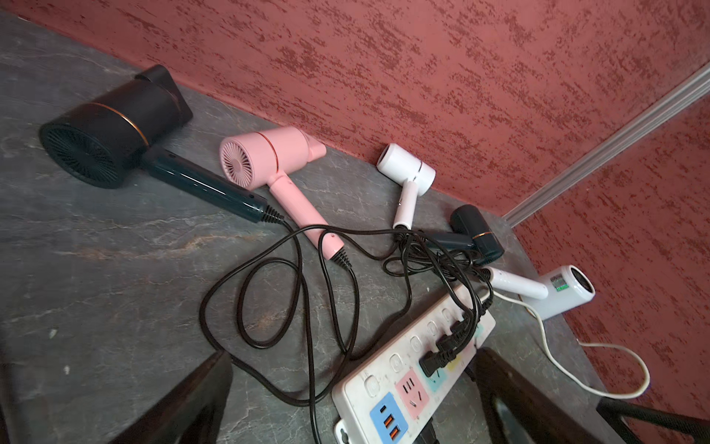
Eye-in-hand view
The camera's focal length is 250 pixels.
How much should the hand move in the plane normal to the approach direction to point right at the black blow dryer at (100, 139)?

Left: 0.228 metres, up: 0.048 metres.

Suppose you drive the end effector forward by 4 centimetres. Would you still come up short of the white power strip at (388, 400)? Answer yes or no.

Yes.

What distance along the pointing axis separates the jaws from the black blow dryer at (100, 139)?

0.169 metres.

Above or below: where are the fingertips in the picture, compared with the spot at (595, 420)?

Above.

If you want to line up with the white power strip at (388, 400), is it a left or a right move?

Right.

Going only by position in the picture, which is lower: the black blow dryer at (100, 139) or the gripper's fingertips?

The gripper's fingertips.

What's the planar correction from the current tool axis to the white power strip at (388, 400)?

Right: 0.036 metres, down: 0.177 metres.

